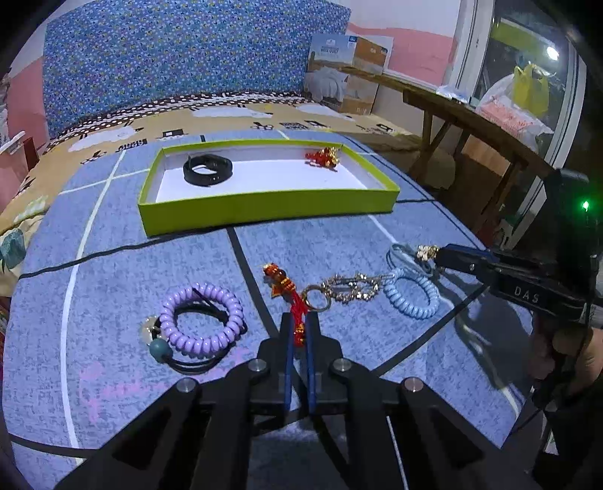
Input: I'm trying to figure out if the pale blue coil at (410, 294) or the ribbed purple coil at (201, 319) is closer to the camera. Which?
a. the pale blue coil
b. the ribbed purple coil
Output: b
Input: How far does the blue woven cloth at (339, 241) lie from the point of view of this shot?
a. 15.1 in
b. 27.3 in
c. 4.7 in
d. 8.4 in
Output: d
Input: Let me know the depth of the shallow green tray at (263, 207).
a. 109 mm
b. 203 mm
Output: b
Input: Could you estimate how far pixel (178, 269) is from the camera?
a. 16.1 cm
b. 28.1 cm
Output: a
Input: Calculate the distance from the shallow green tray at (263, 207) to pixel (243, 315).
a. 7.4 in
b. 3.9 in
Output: b
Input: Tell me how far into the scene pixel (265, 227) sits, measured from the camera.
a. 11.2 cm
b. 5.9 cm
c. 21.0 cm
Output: c
